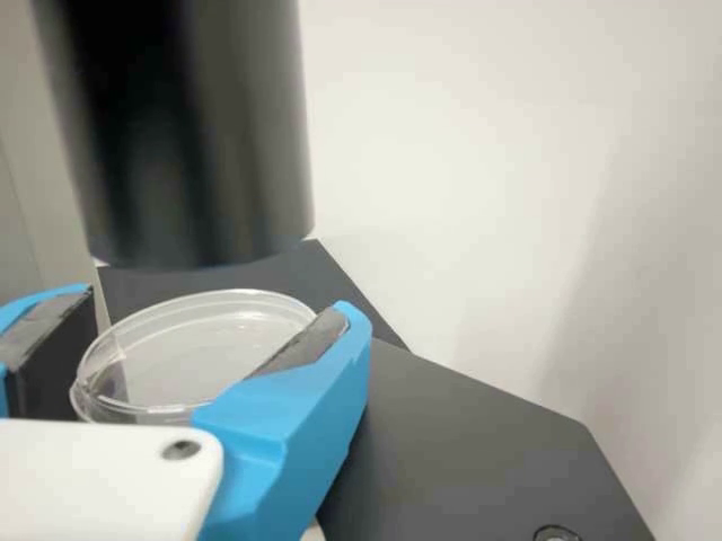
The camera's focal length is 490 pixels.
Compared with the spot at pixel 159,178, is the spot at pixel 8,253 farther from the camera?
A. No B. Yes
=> B. Yes
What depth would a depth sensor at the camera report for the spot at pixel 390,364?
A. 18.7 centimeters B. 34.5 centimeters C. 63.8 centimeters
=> A. 18.7 centimeters
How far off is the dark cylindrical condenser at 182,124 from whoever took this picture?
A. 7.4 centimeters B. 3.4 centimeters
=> A. 7.4 centimeters
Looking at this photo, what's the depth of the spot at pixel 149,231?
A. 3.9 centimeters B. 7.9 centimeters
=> B. 7.9 centimeters
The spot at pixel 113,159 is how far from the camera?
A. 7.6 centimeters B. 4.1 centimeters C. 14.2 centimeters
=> A. 7.6 centimeters
